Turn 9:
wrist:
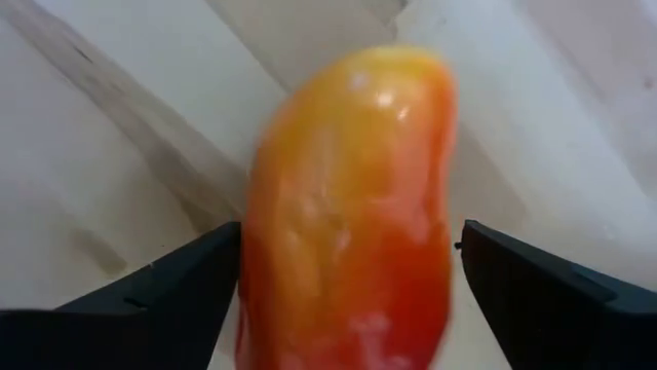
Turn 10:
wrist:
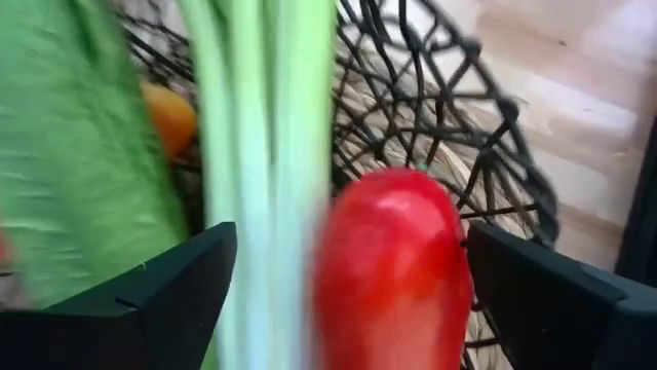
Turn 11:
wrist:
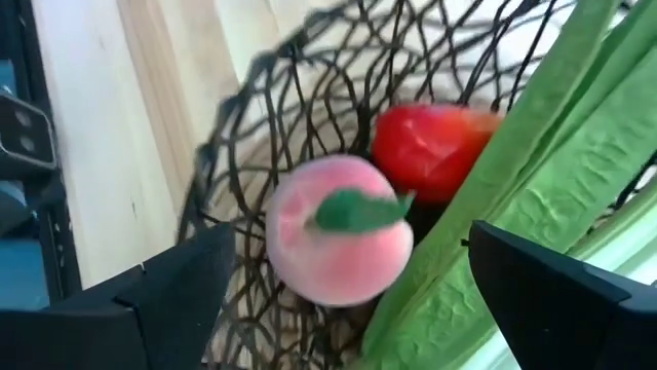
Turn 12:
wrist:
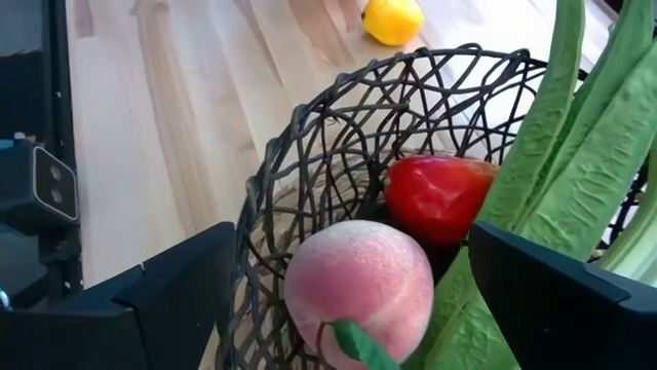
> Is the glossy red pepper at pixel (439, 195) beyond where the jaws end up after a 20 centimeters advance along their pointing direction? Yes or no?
No
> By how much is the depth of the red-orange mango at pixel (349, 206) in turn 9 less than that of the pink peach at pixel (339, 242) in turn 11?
6 centimeters
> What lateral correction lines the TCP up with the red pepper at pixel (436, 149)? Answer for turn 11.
5 centimeters to the right
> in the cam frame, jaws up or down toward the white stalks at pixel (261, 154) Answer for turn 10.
Up
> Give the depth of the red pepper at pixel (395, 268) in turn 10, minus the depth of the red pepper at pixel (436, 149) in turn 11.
-9 centimeters
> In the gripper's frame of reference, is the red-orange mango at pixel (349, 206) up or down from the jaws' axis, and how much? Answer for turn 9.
2 centimeters up
